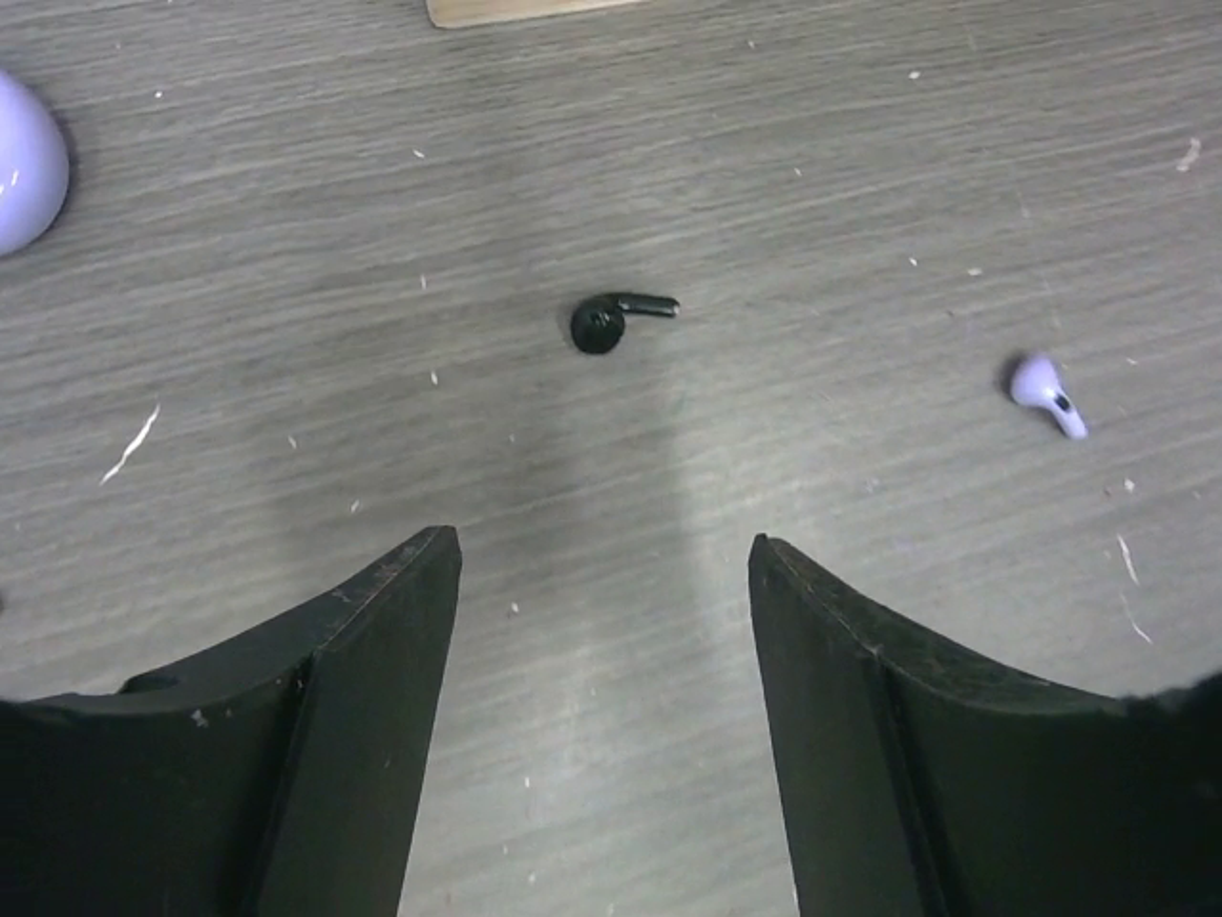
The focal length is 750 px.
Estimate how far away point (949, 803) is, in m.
0.06
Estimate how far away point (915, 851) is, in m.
0.07
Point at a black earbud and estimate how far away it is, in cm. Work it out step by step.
Location: (596, 325)
Edges: (574, 338), (653, 296)
Size in pixels = √((653 − 574)² + (338 − 296)²) = 89 px
True size ≈ 2.6 cm
Distance from the camera = focal length × true size ÷ size in pixels = 750 × 2.6 ÷ 89 = 21.9 cm
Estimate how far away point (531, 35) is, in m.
0.21
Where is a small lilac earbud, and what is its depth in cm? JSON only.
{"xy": [1033, 386], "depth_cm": 23.2}
